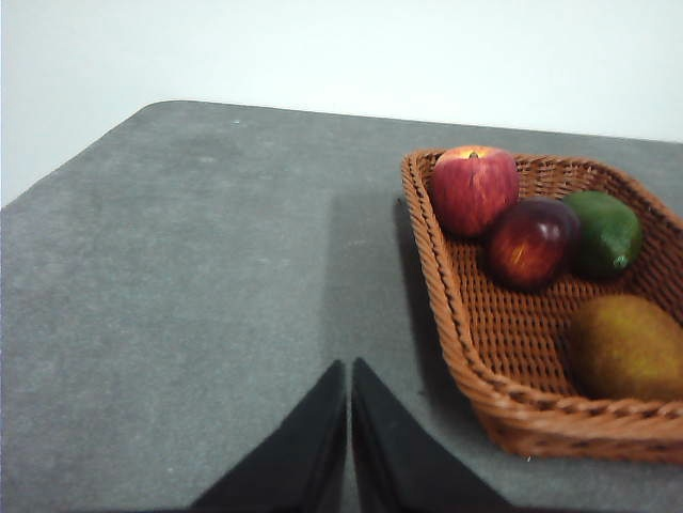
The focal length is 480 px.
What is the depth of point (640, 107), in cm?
69.9
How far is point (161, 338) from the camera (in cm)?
29.0
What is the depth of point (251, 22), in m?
0.64
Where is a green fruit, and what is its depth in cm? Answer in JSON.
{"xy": [604, 232], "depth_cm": 33.9}
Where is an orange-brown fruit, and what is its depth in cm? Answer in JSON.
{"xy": [628, 346], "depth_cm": 24.1}
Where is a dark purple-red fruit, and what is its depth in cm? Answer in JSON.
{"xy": [531, 244], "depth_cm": 31.8}
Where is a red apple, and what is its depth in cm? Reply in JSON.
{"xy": [474, 188], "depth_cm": 36.1}
